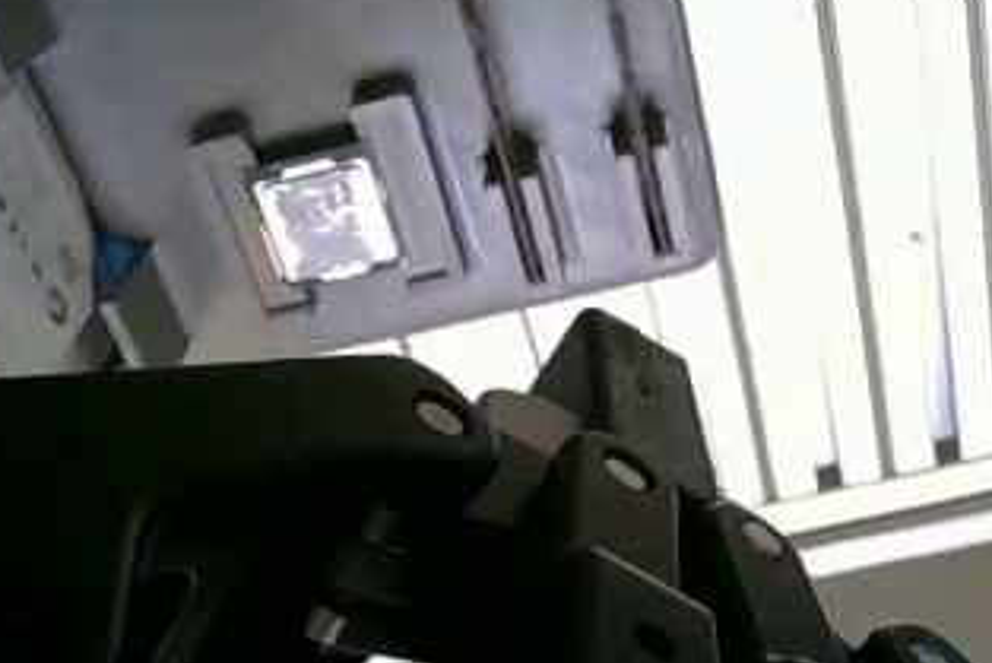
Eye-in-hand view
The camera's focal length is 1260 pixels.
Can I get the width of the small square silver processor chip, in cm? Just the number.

3

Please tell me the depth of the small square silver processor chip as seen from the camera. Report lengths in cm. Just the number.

35

